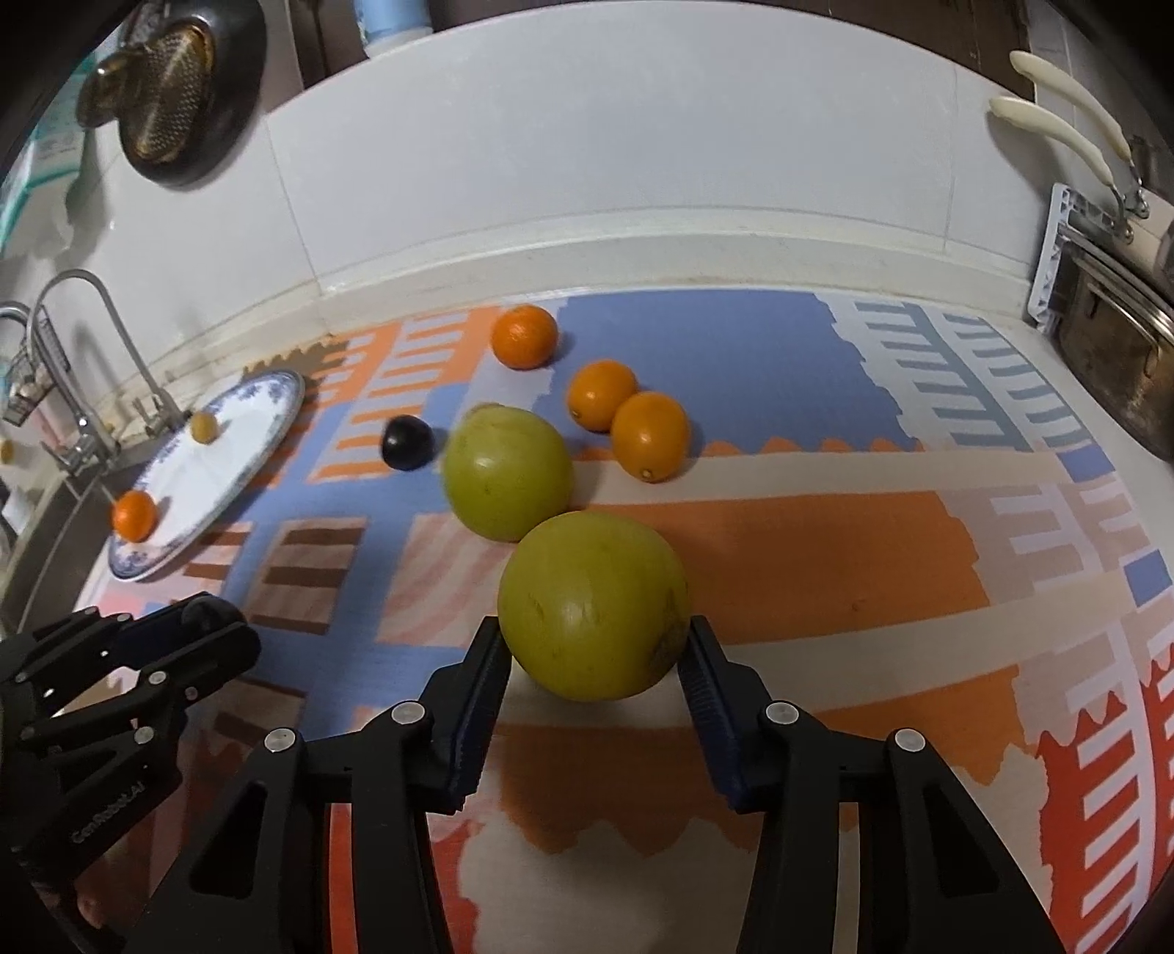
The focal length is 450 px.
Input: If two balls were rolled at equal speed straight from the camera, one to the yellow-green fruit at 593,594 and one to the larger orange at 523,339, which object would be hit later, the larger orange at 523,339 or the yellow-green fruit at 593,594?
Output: the larger orange
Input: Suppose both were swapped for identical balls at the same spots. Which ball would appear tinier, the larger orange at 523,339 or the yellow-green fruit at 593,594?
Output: the larger orange
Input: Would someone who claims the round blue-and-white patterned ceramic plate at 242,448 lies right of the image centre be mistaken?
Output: yes
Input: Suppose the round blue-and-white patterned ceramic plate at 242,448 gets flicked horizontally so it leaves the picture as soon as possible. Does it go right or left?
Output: left
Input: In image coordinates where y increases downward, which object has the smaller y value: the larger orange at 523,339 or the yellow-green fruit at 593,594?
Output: the larger orange
